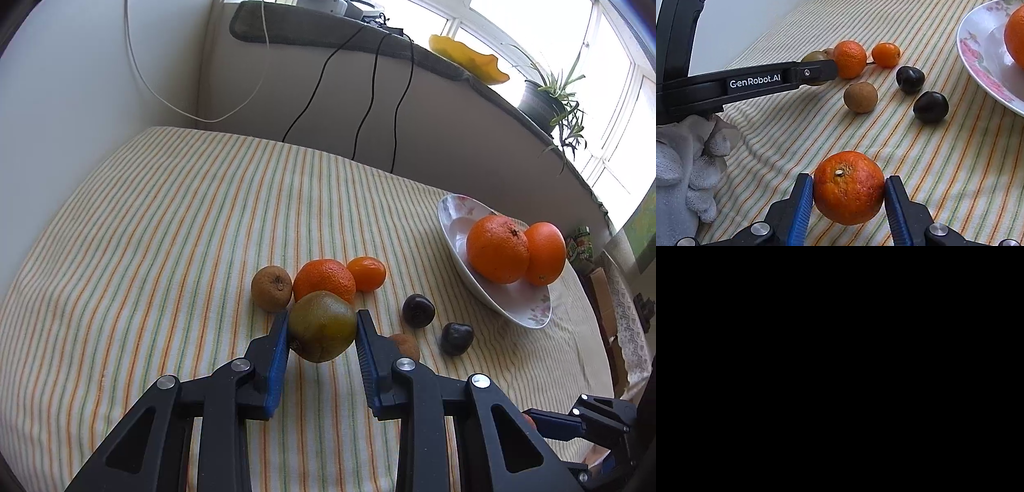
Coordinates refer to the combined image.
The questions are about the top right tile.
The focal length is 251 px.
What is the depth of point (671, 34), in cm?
11.6
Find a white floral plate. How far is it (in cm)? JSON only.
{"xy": [983, 64], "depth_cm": 17.2}
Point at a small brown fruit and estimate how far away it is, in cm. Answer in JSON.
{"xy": [860, 97], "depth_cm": 20.0}
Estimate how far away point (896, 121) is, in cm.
19.4
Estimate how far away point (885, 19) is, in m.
0.309
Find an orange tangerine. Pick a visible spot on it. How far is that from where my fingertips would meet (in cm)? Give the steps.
Where the fingertips would meet: at (846, 186), depth ≈ 12.9 cm
Orange tangerine: at (848, 186), depth ≈ 11.4 cm
Ahead = object depth - fingertip depth = 11.4 - 12.9 = -1.5 cm
Right of the fingertips ≈ 0.1 cm
Down from the fingertips ≈ -0.4 cm
Distance = √(ahead² + right² + down²) = √((-1.5)² + 0.1² + (-0.4)²) = 1.6 cm
